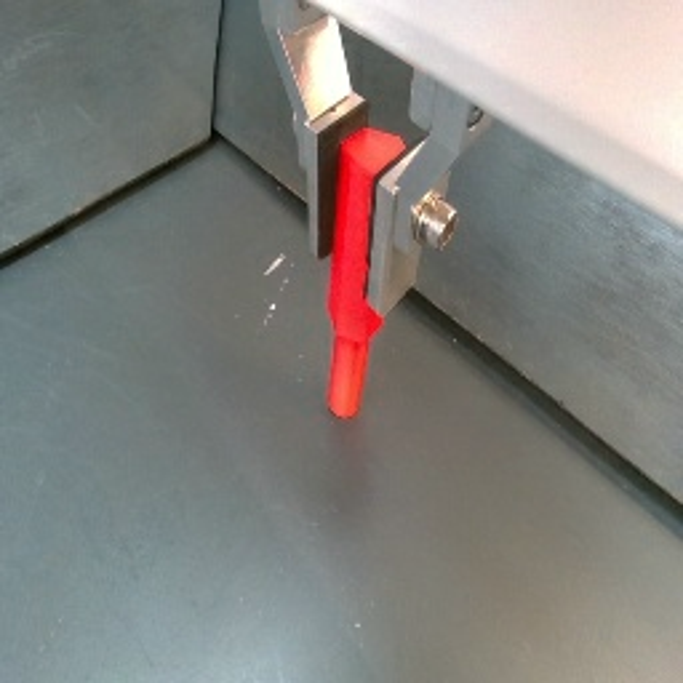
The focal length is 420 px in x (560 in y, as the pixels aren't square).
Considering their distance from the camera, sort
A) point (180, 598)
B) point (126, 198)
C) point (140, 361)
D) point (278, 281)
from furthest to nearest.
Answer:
point (126, 198), point (278, 281), point (140, 361), point (180, 598)

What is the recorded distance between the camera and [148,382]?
208 mm

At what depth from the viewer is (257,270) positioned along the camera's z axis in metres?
0.25

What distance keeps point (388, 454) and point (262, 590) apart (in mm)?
68

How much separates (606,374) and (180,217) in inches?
10.00

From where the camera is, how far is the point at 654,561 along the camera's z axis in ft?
0.53

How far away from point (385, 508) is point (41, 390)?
174 mm

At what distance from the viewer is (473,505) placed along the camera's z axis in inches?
6.88

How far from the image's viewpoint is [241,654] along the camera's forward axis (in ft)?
0.48

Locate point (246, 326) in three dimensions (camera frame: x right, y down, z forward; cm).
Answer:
(-4.7, -0.7, 22.8)

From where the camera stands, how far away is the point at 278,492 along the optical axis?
178 mm

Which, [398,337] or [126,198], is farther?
[126,198]

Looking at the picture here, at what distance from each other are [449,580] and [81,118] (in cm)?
30.1

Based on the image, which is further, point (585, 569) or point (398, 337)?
point (398, 337)

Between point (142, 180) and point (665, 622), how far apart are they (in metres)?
0.34

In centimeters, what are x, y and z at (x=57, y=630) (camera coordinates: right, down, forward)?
(-10.0, 7.8, 15.1)

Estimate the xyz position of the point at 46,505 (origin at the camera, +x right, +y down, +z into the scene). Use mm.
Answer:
(-121, 51, 175)

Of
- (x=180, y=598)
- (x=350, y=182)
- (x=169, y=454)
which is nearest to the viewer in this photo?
(x=350, y=182)

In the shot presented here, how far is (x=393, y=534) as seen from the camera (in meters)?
0.17

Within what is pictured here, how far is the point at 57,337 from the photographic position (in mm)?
224

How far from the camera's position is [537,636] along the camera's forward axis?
0.489 ft

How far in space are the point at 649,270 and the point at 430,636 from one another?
0.475 feet
